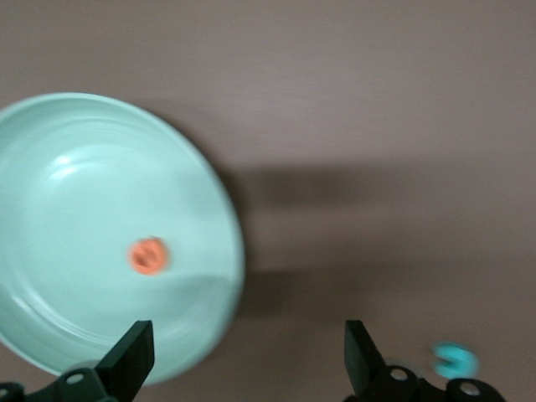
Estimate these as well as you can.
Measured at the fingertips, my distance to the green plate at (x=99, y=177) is 5.6 in.
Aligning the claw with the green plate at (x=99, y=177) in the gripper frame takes 4.1 in left and 3.0 in up.
